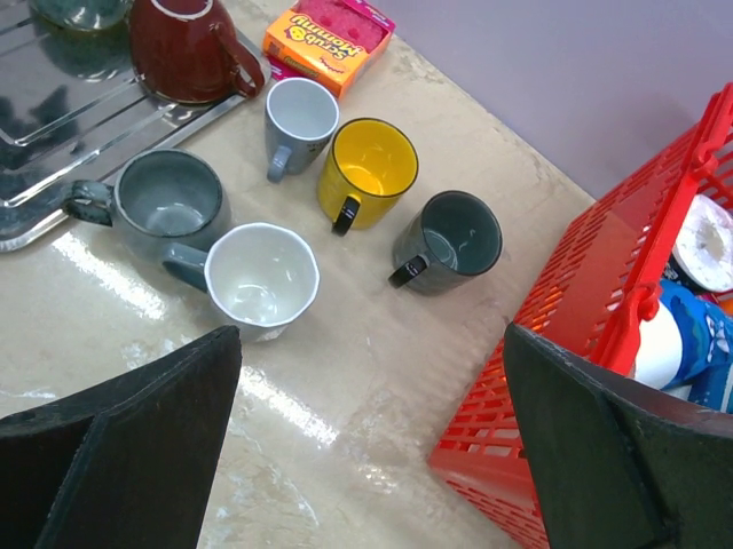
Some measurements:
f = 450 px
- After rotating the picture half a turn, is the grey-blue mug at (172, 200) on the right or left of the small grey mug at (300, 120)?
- right
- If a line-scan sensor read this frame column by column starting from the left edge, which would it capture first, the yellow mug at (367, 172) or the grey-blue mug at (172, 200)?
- the grey-blue mug
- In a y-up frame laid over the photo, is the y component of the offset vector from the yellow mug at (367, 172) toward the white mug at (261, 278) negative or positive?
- negative
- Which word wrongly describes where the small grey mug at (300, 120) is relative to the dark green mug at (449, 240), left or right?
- right
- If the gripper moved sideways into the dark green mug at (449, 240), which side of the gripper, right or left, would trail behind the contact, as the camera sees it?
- left
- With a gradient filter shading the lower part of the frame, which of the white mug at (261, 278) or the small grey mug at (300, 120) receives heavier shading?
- the white mug
